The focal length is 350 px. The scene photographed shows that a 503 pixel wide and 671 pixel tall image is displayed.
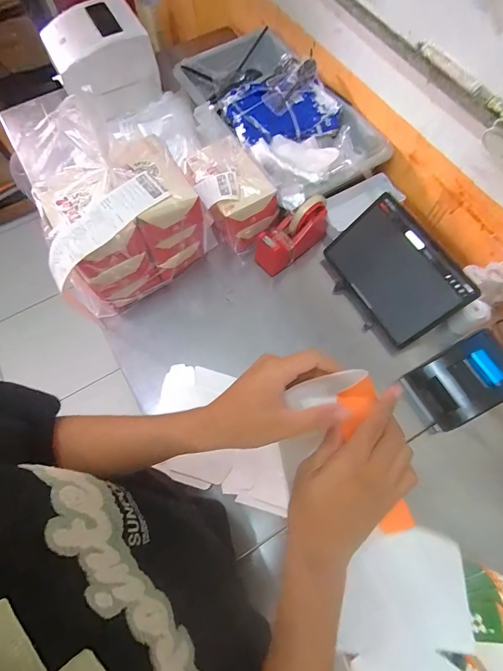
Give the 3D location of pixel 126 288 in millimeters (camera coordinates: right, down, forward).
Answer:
(-231, -86, 639)

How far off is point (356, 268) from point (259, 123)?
359mm

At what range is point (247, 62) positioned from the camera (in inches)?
33.49

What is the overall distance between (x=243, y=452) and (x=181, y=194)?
43.4 cm

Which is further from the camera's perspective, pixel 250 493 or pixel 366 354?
pixel 366 354

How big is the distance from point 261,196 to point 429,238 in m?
0.30

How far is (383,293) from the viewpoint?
661 millimetres

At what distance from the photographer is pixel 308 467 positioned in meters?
0.32

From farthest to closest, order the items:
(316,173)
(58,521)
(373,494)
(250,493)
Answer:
(316,173) > (250,493) > (373,494) > (58,521)

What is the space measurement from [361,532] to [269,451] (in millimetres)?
268

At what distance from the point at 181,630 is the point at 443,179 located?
2.563 feet

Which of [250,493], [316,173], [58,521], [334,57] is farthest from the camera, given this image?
[334,57]

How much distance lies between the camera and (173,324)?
28.64 inches

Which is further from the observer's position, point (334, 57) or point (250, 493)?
point (334, 57)

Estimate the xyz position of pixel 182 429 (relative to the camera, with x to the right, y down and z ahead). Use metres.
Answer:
(-0.068, 0.092, 0.338)

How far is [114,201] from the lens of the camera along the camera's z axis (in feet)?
1.75

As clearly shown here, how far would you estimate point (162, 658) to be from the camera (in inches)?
9.90

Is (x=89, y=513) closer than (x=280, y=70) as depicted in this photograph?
Yes

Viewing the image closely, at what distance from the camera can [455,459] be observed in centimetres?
68.5

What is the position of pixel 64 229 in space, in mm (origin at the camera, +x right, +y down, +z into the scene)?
(-287, -163, 533)

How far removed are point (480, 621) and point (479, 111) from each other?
687 millimetres

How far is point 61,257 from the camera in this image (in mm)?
521

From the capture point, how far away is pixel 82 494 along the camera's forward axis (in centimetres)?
28.4
